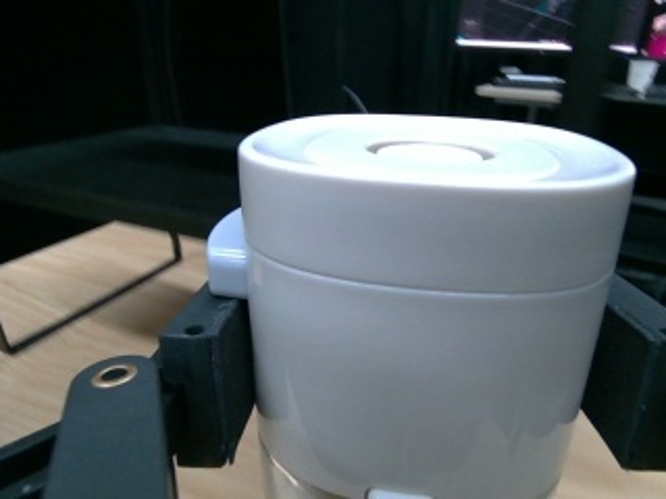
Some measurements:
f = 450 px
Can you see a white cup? yes
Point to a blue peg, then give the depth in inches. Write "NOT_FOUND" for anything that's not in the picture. NOT_FOUND
